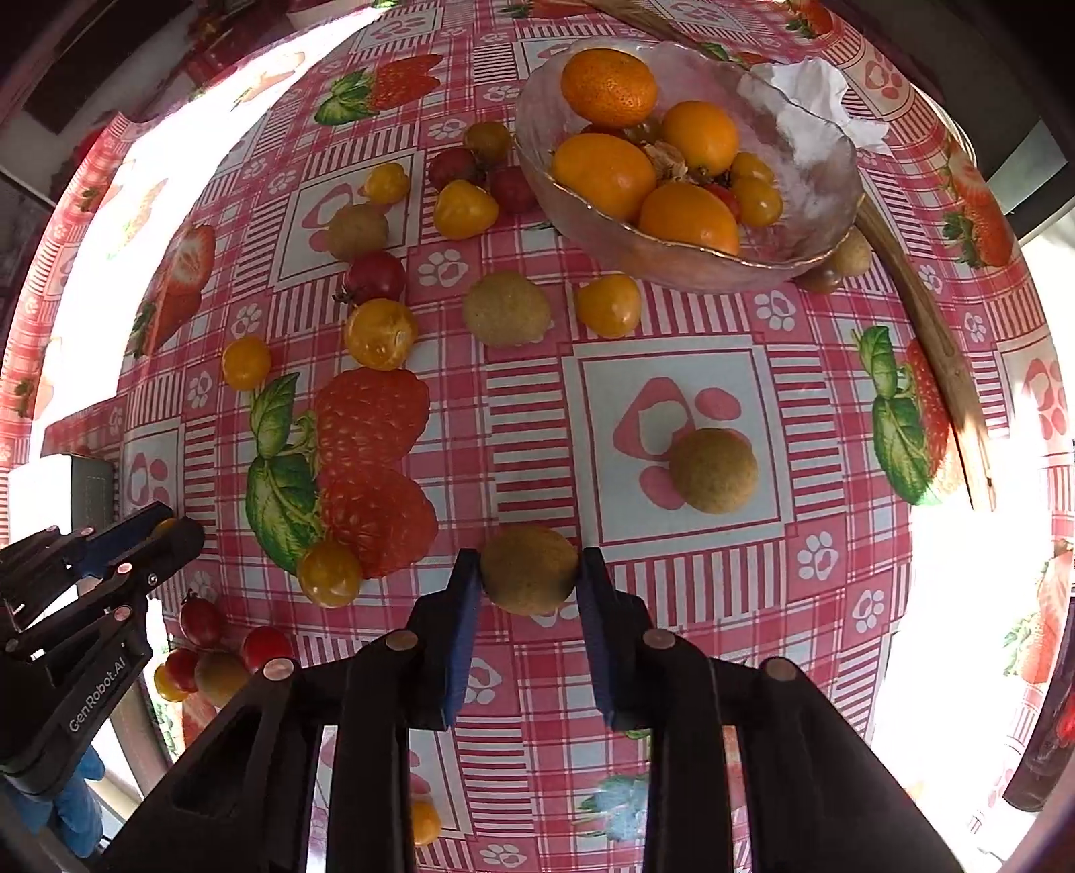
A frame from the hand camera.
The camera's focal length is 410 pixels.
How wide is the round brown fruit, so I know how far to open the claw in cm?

2.7 cm.

